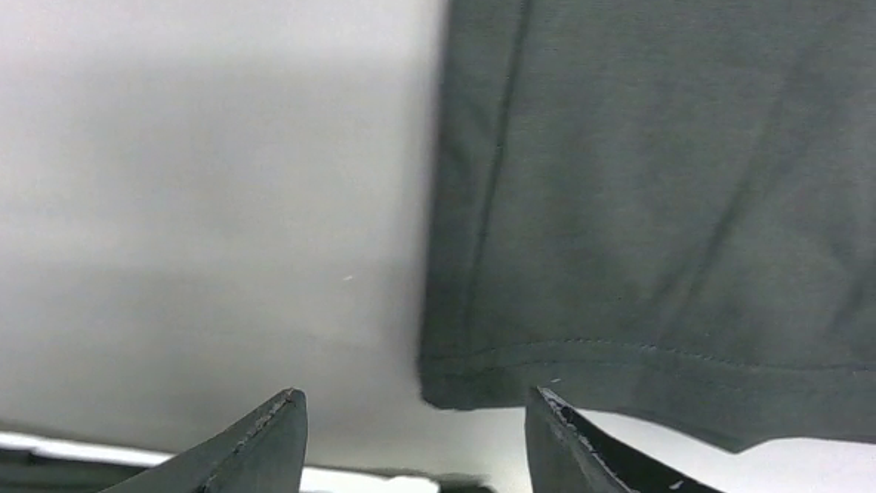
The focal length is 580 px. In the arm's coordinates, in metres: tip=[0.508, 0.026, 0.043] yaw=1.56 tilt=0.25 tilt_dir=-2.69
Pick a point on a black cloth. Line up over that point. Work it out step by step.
Black cloth: at (654, 215)
Going straight down, the gripper lands at: (422, 355)
Gap right in the picture: about 0.055 m
Gap up in the picture: about 0.044 m
Picture right, in the arm's axes = (cos(yaw), sin(yaw)) = (cos(1.56), sin(1.56)) = (0.011, 1.000)
Picture up, in the arm's axes = (-sin(yaw), cos(yaw)) = (-1.000, 0.011)
Move = gap right * picture right + gap up * picture up = 0.055 * (0.011, 1.000) + 0.044 * (-1.000, 0.011) = (-0.043, 0.055) m
Goal = tip + move = (0.508, 0.026) + (-0.043, 0.055) = (0.465, 0.081) m
Length of the move = sqrt((-0.043)^2 + 0.055^2) = 0.070 m
Lined up before the move (within 0.02 m)? 0.070 >= 0.02, so no
